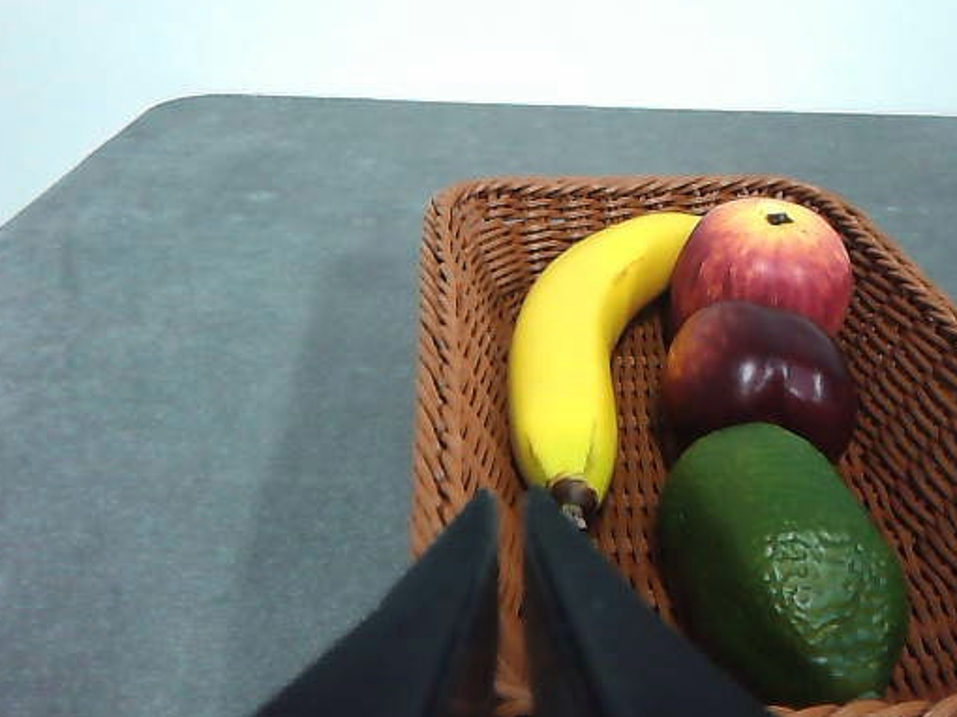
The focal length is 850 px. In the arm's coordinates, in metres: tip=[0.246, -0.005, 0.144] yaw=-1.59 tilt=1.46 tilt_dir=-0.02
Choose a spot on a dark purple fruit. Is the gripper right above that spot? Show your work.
Dark purple fruit: at (762, 372)
Going straight down, the gripper lands: below the picture
Error right in the picture ≈ 0.081 m
Error up in the picture ≈ 0.143 m
Picture right, in the arm's axes = (cos(yaw), sin(yaw)) = (cos(-1.59), sin(-1.59)) = (-0.019, -1.000)
Picture up, in the arm's axes = (-sin(yaw), cos(yaw)) = (1.000, -0.019)
Move = error right * picture right + error up * picture up = 0.081 * (-0.019, -1.000) + 0.143 * (1.000, -0.019) = (0.141, -0.084) m
Goal = tip + move = (0.246, -0.005) + (0.141, -0.084) = (0.387, -0.089) m
Length of the move = sqrt(0.141^2 + (-0.084)^2) = 0.164 m
Lined up (within 0.02 m)? 0.164 >= 0.02, so no
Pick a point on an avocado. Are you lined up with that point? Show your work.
Avocado: at (777, 562)
Going straight down, the gripper lands: below the picture
Error right in the picture ≈ 0.066 m
Error up in the picture ≈ 0.065 m
Picture right, in the arm's axes = (cos(yaw), sin(yaw)) = (cos(-1.59), sin(-1.59)) = (-0.019, -1.000)
Picture up, in the arm's axes = (-sin(yaw), cos(yaw)) = (1.000, -0.019)
Move = error right * picture right + error up * picture up = 0.066 * (-0.019, -1.000) + 0.065 * (1.000, -0.019) = (0.064, -0.067) m
Goal = tip + move = (0.246, -0.005) + (0.064, -0.067) = (0.310, -0.072) m
Length of the move = sqrt(0.064^2 + (-0.067)^2) = 0.093 m
Lined up (within 0.02 m)? 0.093 >= 0.02, so no
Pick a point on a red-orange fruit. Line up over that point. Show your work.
Red-orange fruit: at (766, 261)
Going straight down, the gripper lands: below the picture
Error right in the picture ≈ 0.095 m
Error up in the picture ≈ 0.201 m
Picture right, in the arm's axes = (cos(yaw), sin(yaw)) = (cos(-1.59), sin(-1.59)) = (-0.019, -1.000)
Picture up, in the arm's axes = (-sin(yaw), cos(yaw)) = (1.000, -0.019)
Move = error right * picture right + error up * picture up = 0.095 * (-0.019, -1.000) + 0.201 * (1.000, -0.019) = (0.199, -0.099) m
Goal = tip + move = (0.246, -0.005) + (0.199, -0.099) = (0.445, -0.104) m
Length of the move = sqrt(0.199^2 + (-0.099)^2) = 0.222 m
Lined up before the move (within 0.02 m)? 0.222 >= 0.02, so no
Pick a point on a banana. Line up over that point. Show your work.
Banana: at (577, 357)
Going straight down, the gripper lands: below the picture
Error right in the picture ≈ 0.022 m
Error up in the picture ≈ 0.161 m
Picture right, in the arm's axes = (cos(yaw), sin(yaw)) = (cos(-1.59), sin(-1.59)) = (-0.019, -1.000)
Picture up, in the arm's axes = (-sin(yaw), cos(yaw)) = (1.000, -0.019)
Move = error right * picture right + error up * picture up = 0.022 * (-0.019, -1.000) + 0.161 * (1.000, -0.019) = (0.161, -0.025) m
Goal = tip + move = (0.246, -0.005) + (0.161, -0.025) = (0.407, -0.030) m
Length of the move = sqrt(0.161^2 + (-0.025)^2) = 0.163 m
Lined up before the move (within 0.02 m)? 0.163 >= 0.02, so no
